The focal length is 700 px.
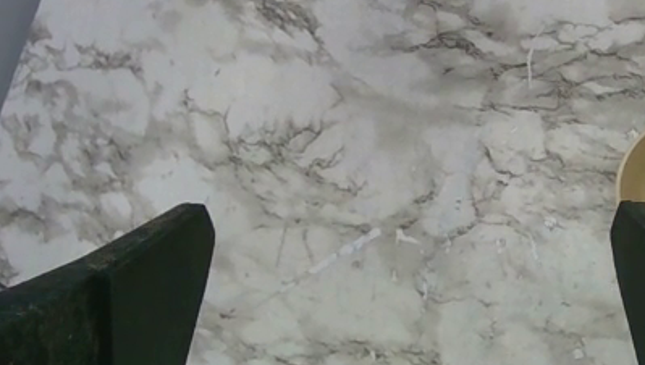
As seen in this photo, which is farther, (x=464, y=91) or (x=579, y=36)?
(x=464, y=91)

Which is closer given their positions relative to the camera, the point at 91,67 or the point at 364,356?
the point at 364,356

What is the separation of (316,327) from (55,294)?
15.42 inches

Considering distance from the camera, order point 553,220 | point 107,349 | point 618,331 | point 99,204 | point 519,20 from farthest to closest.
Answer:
point 99,204
point 519,20
point 553,220
point 618,331
point 107,349

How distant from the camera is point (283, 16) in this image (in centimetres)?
54.1

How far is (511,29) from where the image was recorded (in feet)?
1.387

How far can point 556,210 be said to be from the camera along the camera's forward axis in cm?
39.1

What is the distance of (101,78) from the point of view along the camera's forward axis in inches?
26.09

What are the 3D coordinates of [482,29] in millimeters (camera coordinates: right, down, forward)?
(103, -98, 436)

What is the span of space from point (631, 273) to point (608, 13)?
0.296 m

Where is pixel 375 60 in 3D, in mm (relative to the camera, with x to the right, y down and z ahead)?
(38, -85, 483)

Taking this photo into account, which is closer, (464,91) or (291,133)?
(464,91)

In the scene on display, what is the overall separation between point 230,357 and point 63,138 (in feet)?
0.927

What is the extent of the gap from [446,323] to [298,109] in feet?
0.629

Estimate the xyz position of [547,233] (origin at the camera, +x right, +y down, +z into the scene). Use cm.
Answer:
(13.0, 3.0, 39.3)

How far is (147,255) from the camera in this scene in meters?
0.123

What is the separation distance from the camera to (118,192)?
62.5 centimetres

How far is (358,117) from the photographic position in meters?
0.485

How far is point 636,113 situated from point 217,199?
317mm

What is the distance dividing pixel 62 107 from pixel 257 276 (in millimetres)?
291

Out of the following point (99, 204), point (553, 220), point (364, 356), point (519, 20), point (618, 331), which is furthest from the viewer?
point (99, 204)

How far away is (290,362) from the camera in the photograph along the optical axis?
49.3cm

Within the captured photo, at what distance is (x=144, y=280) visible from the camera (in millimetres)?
121
